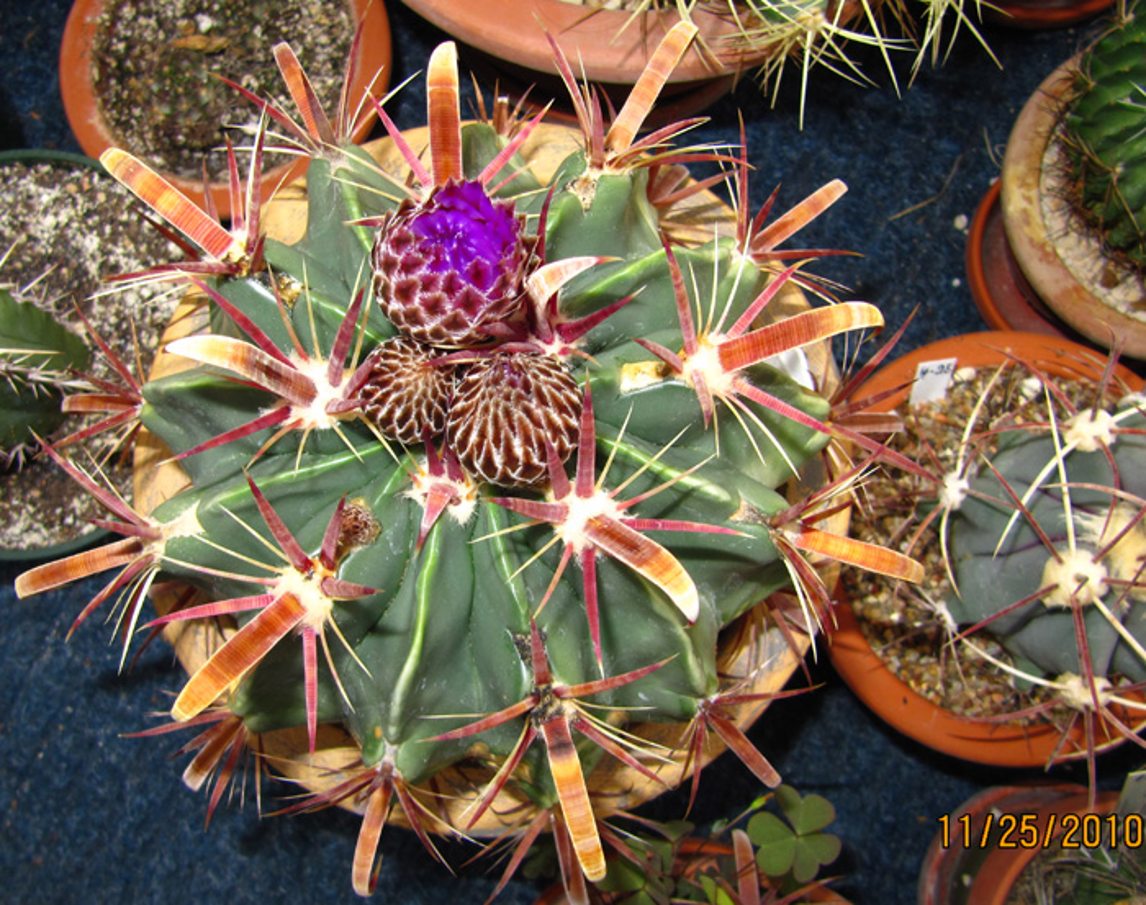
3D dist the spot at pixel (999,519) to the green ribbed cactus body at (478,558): 19.3 cm
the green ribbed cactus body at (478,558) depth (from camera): 34.3 cm
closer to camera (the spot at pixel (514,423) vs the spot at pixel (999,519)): The spot at pixel (514,423)
